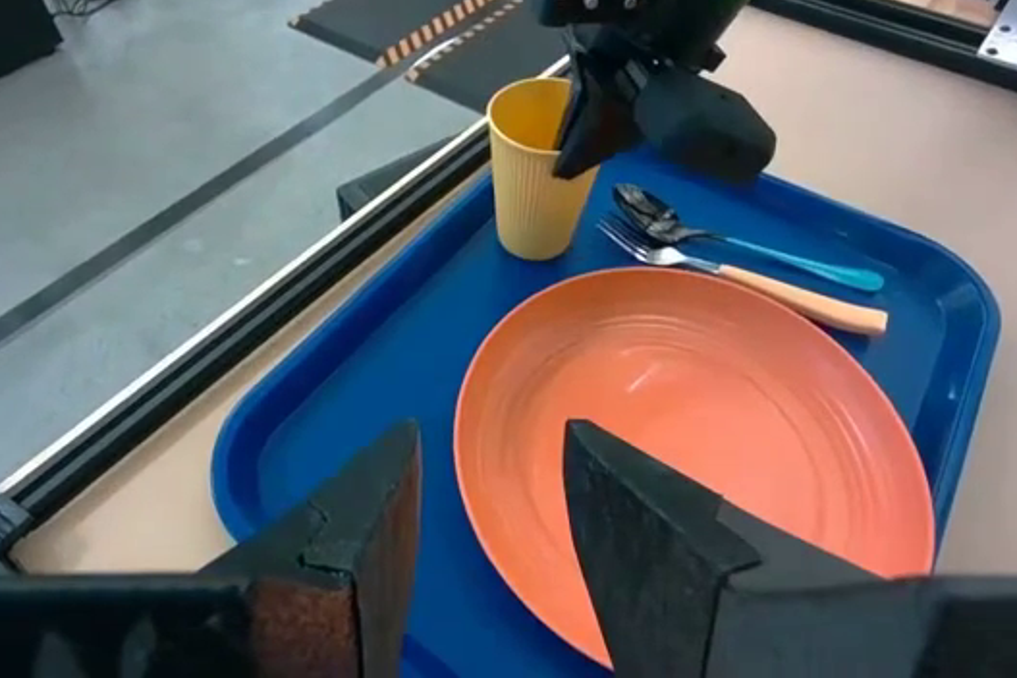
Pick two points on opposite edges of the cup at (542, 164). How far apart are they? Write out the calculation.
True span ≈ 12.8 cm
Opposite edges: (536, 80), (550, 257)
Apparent span = √((550 − 536)² + (257 − 80)²) = 178 px
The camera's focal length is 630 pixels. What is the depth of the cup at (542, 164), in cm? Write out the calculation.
Distance = focal length × true span / apparent span = 630 × 12.8 / 178 = 45.3 cm
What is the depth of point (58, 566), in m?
0.388
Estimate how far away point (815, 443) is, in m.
0.374
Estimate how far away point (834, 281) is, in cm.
47.0
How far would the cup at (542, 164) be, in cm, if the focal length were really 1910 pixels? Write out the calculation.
Distance = focal length × true span / apparent span = 1910 × 12.8 / 178 = 137.3 cm
